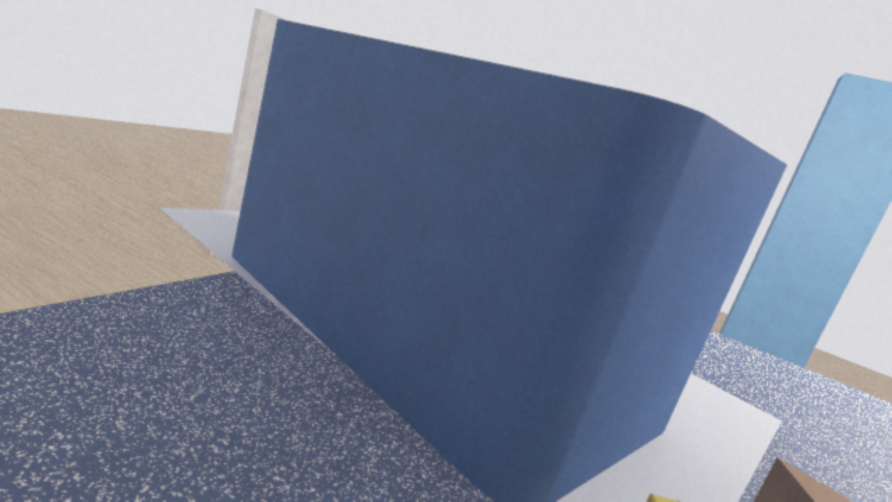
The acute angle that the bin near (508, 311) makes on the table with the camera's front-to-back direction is 49 degrees.
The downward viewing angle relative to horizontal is 15 degrees.
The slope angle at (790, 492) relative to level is 90 degrees.
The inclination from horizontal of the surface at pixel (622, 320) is 90 degrees.
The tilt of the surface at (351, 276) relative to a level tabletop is 90 degrees.
